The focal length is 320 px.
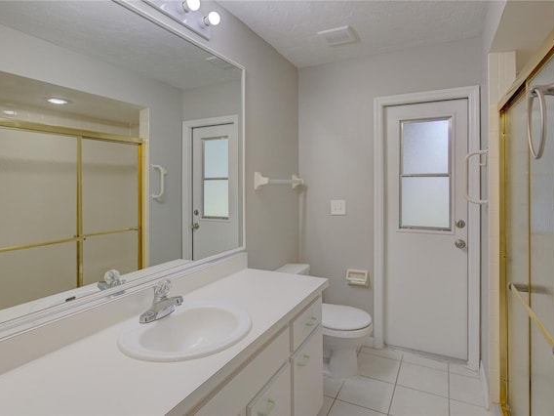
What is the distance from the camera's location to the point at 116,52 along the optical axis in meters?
1.26

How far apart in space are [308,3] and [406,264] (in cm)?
190

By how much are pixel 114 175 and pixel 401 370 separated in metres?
2.18

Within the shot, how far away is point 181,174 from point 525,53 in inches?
73.7

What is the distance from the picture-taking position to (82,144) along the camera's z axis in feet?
3.63

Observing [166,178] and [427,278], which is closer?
[166,178]

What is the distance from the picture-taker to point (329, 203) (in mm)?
2653

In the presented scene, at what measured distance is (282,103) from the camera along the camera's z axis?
8.06ft

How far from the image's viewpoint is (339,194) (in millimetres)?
2610

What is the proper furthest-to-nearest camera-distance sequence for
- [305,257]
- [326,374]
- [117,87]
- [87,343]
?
[305,257]
[326,374]
[117,87]
[87,343]

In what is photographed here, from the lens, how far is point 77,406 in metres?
0.72

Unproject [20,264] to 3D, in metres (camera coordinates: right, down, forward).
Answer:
(-0.78, 0.17, 0.97)

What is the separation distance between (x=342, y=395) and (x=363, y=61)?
2380 mm

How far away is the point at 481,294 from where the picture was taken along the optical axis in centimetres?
215

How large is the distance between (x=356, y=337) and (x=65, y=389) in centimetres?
163

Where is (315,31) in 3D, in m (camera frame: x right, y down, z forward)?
(0.25, -1.16, 2.08)

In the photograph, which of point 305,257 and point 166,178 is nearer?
point 166,178

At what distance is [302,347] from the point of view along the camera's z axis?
4.75ft

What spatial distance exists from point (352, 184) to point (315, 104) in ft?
2.46

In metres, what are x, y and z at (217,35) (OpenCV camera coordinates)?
(-0.33, -0.96, 1.77)

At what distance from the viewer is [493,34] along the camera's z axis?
5.03 ft

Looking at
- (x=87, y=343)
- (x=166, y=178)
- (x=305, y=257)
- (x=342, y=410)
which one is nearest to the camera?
(x=87, y=343)

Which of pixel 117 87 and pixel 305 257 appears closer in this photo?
pixel 117 87
